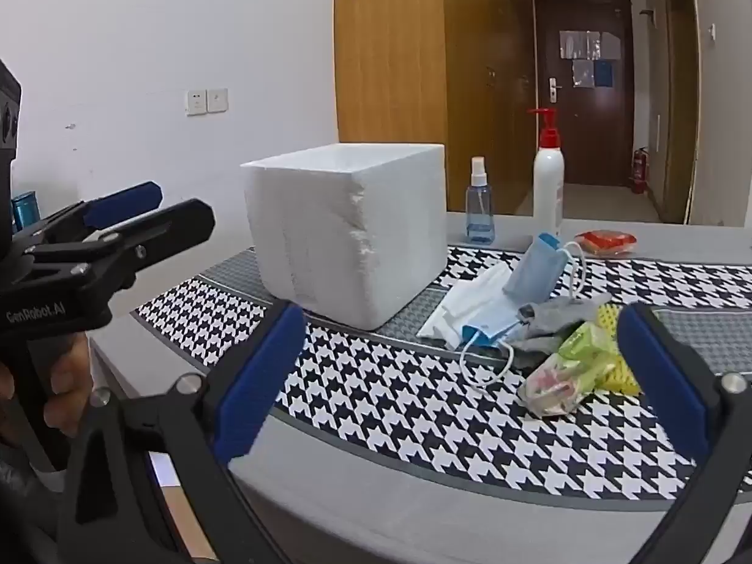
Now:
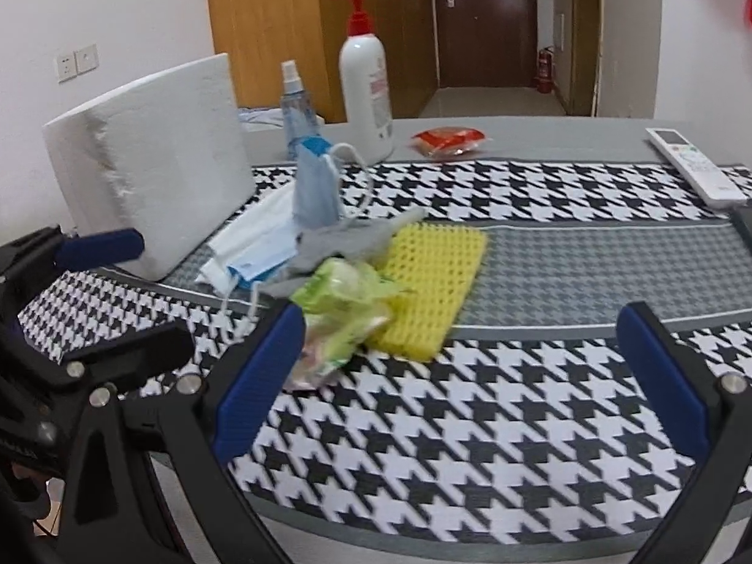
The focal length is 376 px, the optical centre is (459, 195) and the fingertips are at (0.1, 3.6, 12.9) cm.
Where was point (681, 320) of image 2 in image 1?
out of view
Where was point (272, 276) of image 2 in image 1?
[507, 336]
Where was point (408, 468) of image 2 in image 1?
[639, 458]
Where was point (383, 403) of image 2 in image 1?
[613, 421]
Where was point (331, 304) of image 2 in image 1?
[588, 353]
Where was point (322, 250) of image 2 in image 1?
[558, 318]
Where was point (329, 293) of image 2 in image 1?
[590, 345]
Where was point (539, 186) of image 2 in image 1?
[682, 282]
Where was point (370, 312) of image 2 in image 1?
[608, 360]
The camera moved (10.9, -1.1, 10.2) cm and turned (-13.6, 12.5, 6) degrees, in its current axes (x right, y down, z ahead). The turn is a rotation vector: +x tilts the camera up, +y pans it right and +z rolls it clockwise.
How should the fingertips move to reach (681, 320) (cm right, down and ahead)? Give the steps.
Match in image 1: out of view, so can't triangulate
Estimated depth ≈ 19.7 cm
Right of the camera ≈ 13.9 cm
Down from the camera ≈ 7.9 cm
From the fingertips = (right, down, depth) − fingertips = (13.9, 7.9, 19.7) − (0.1, 3.6, 12.9) = (13.8, 4.3, 6.8) cm
Between the fingers? no
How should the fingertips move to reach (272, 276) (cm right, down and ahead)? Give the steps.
Match in image 1: (507, 336)
Lens distortion: too large to triangulate
Estimated depth ≈ 23.3 cm
Right of the camera ≈ -12.9 cm
Down from the camera ≈ 5.6 cm
From the fingertips = (right, down, depth) − fingertips = (-12.9, 5.6, 23.3) − (0.1, 3.6, 12.9) = (-13.0, 2.0, 10.4) cm
Between the fingers? no
